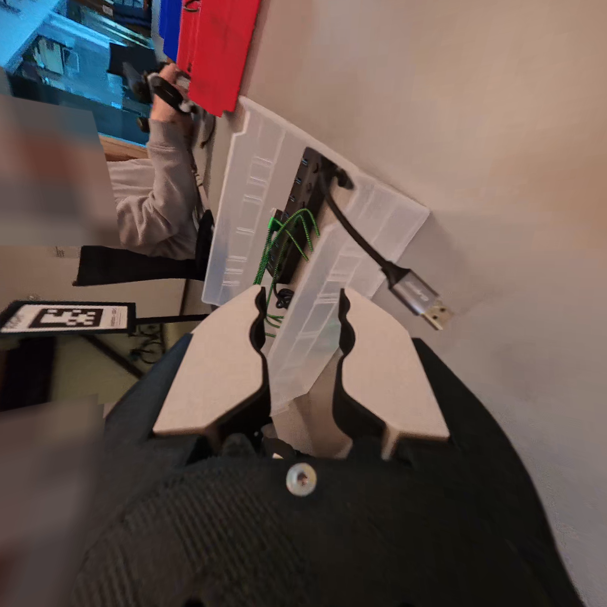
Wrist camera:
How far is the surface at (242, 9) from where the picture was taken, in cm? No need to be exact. Depth: 47 cm.
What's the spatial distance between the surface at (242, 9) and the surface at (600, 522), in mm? approx 786 mm
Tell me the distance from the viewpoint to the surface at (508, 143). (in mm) Close to 162 mm.
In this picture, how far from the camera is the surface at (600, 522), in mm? The camera is 133 mm from the surface at (600, 522).
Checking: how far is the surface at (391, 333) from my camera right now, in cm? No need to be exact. Close to 10 cm.
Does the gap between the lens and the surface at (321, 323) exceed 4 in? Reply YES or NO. YES
